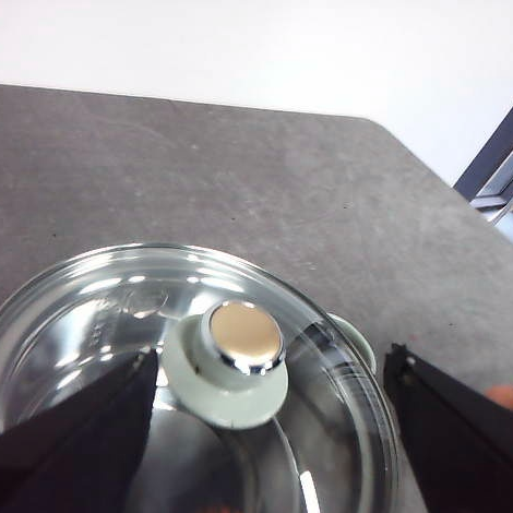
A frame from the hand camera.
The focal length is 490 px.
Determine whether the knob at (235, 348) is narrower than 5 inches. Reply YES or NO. YES.
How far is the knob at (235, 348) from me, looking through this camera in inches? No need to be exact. Approx. 10 inches.
